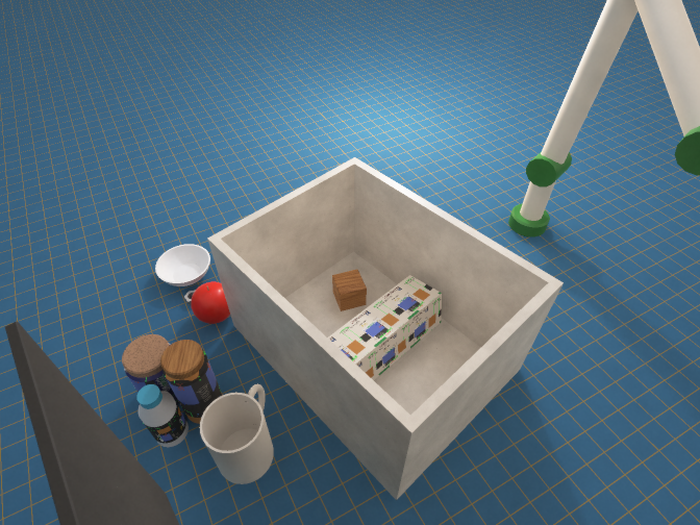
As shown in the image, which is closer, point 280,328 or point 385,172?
point 280,328

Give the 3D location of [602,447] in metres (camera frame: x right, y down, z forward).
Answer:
(0.371, 0.272, 0.705)

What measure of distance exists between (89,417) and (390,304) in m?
0.50

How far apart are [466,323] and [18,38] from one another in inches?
77.92

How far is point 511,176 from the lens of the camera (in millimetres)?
1156

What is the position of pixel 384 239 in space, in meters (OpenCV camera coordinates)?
(0.064, -0.043, 0.868)

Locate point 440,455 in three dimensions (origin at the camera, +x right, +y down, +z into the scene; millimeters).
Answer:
(131, 282, 695)

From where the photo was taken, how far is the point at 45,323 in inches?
33.61

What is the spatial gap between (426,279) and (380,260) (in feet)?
0.38

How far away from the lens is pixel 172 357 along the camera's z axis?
2.077ft

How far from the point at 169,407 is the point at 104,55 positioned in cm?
149.4

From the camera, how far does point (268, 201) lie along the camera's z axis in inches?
43.01

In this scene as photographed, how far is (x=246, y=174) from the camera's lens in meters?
1.16

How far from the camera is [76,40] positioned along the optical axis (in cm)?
173.9

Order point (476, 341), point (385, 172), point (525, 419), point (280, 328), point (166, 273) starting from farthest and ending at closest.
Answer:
point (385, 172) > point (166, 273) > point (476, 341) > point (525, 419) > point (280, 328)

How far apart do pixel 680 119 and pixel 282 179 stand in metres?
0.79

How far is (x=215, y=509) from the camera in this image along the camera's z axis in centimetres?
64.2

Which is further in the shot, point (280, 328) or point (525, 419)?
point (525, 419)

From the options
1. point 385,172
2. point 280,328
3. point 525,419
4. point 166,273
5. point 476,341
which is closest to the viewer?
point 280,328

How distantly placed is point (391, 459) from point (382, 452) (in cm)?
1.4

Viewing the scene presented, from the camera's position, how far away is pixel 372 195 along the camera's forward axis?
82.7cm

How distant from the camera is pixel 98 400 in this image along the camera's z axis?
0.75 m
